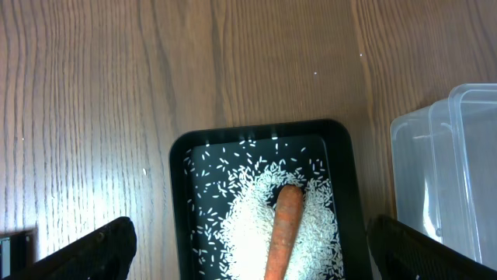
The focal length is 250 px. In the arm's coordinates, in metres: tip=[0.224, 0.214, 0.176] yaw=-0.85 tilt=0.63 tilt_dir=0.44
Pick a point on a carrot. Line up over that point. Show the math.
Carrot: pixel (290, 197)
Where the gripper would land: (214, 195)
Offset right in the image ≈ 0.077 m
Offset up in the image ≈ -0.001 m
Image right, in the arm's axes = (cos(yaw), sin(yaw)) = (cos(-0.85), sin(-0.85)) = (0.660, -0.751)
Image up, in the arm's axes = (-sin(yaw), cos(yaw)) = (0.751, 0.660)
Move = offset right × image right + offset up × image up = 0.077 × (0.660, -0.751) + (-0.001) × (0.751, 0.660) = (0.050, -0.058) m
Goal = tip + move = (0.224, 0.214) + (0.050, -0.058) = (0.274, 0.156) m
Length of the move = √(0.050² + (-0.058)²) = 0.077 m
Lined up to begin with (within 0.02 m)? 0.077 ≥ 0.02, so no
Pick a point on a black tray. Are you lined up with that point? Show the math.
Black tray: pixel (321, 135)
Where the gripper would land: (214, 195)
Offset right in the image ≈ 0.124 m
Offset up in the image ≈ 0.070 m
Image right, in the arm's axes = (cos(yaw), sin(yaw)) = (cos(-0.85), sin(-0.85)) = (0.660, -0.751)
Image up, in the arm's axes = (-sin(yaw), cos(yaw)) = (0.751, 0.660)
Move = offset right × image right + offset up × image up = 0.124 × (0.660, -0.751) + 0.070 × (0.751, 0.660) = (0.134, -0.047) m
Goal = tip + move = (0.224, 0.214) + (0.134, -0.047) = (0.358, 0.167) m
Length of the move = √(0.134² + (-0.047)²) = 0.142 m
Lined up (within 0.02 m)? 0.142 ≥ 0.02, so no
